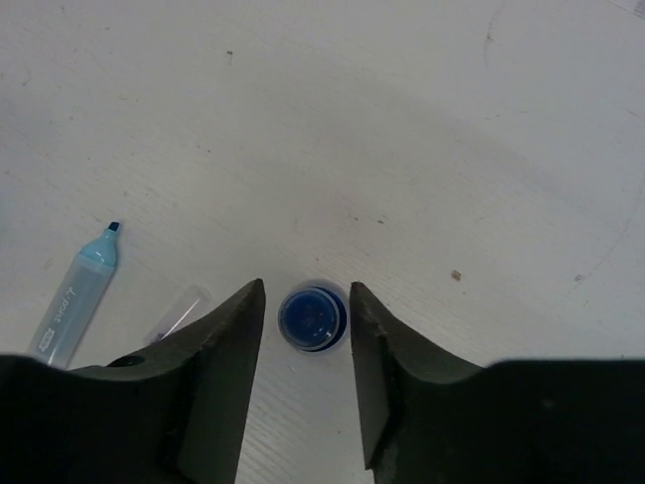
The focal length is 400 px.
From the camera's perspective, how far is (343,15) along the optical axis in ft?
0.876

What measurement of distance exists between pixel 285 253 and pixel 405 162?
0.310 ft

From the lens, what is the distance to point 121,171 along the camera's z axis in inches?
9.94

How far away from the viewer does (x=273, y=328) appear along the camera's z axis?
235 mm

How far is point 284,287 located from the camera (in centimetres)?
23.8

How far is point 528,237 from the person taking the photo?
240mm

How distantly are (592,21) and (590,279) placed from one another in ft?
0.572

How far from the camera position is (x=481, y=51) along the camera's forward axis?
0.260m

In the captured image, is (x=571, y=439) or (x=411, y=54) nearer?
(x=571, y=439)

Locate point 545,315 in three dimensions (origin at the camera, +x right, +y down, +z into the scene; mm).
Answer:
(132, 40, 232)

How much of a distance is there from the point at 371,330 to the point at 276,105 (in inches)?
7.85

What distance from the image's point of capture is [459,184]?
246 mm

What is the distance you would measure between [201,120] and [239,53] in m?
0.053

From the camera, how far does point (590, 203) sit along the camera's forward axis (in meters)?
0.242

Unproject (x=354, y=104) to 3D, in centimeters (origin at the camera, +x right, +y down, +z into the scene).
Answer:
(2.0, -9.3, 25.6)

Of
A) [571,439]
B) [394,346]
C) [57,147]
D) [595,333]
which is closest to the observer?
[571,439]

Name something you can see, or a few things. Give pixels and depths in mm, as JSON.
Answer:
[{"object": "blue bottle", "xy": [312, 318], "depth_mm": 135}]
